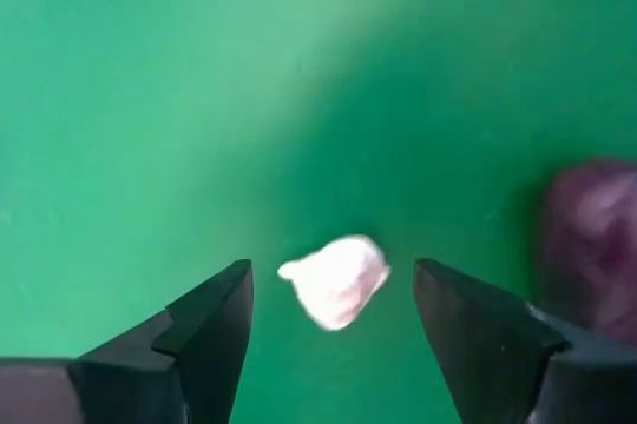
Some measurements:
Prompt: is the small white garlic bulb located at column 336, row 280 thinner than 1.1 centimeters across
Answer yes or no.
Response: no

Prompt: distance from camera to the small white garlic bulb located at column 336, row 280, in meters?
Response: In camera coordinates, the small white garlic bulb located at column 336, row 280 has a depth of 0.131 meters.

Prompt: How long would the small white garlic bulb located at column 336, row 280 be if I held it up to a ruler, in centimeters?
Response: Measured along its longest side, the small white garlic bulb located at column 336, row 280 is about 3.7 centimeters.

